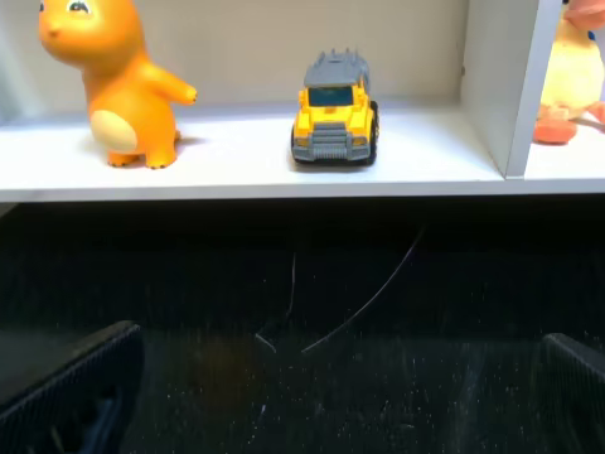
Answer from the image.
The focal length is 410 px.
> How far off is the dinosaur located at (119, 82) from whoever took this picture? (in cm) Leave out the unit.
30.7
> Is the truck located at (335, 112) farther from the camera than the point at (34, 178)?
no
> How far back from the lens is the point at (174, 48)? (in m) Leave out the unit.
0.448
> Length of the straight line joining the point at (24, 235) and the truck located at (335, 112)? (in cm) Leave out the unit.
38.1
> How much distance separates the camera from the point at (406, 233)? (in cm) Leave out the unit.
38.9
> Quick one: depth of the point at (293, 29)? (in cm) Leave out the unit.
42.0
